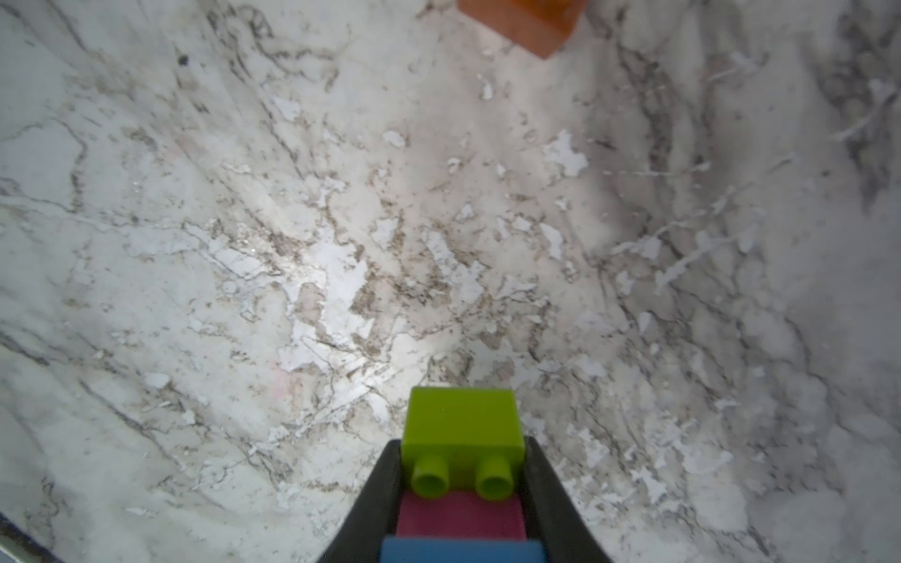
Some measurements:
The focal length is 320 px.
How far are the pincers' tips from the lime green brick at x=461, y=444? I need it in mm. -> ~20 mm
